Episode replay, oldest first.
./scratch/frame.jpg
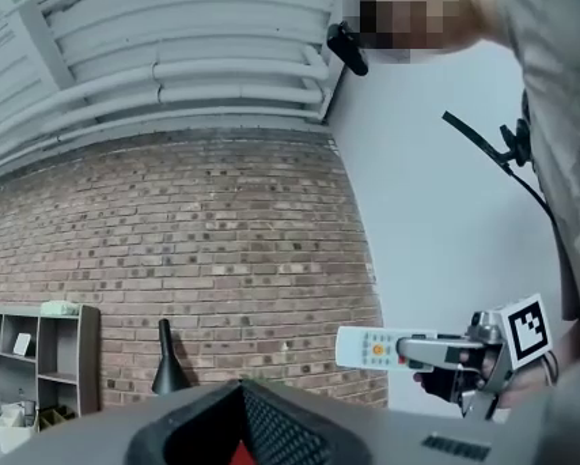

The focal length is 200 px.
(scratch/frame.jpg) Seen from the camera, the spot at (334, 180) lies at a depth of 1366mm.
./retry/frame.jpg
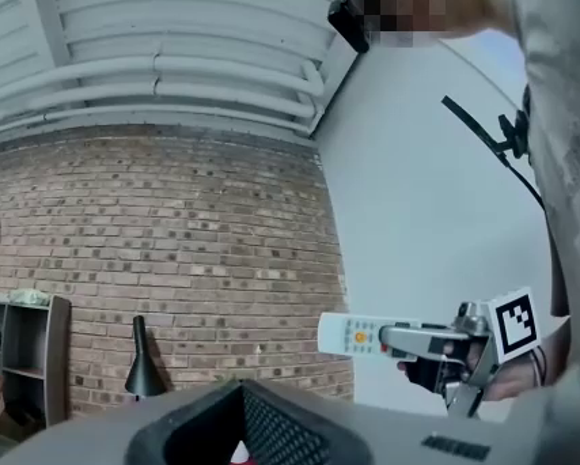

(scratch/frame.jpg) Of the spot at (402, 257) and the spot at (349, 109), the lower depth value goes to the spot at (402, 257).
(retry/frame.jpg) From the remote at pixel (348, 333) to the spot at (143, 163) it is 1318mm.
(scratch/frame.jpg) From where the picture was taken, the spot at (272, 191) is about 1191mm away.
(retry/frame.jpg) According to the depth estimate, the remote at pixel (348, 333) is 259mm from the camera.
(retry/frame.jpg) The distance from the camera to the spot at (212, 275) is 882mm.
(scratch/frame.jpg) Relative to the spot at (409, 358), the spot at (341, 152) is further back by 1270mm.
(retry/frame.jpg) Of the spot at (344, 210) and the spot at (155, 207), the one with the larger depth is the spot at (344, 210).
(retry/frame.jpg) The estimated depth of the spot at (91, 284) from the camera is 616mm.
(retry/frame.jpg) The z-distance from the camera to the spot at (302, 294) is 1033mm.
